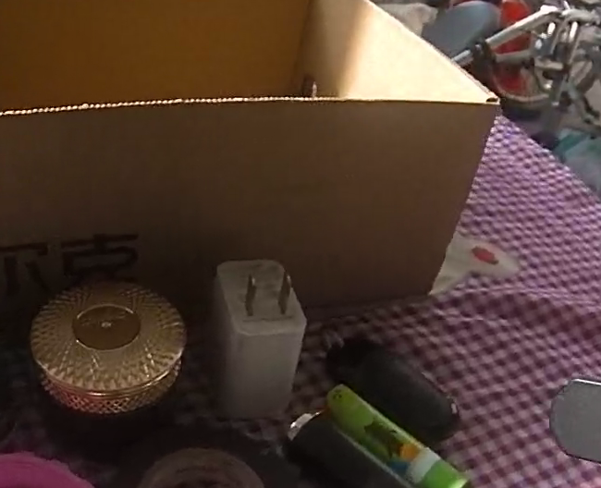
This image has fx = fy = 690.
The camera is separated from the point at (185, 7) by 41.3 cm.
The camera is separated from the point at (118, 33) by 40.7 cm.
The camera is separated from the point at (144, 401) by 21.9 cm.
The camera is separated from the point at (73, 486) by 20.0 cm.
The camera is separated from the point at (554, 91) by 120.4 cm.
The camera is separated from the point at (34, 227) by 23.6 cm.
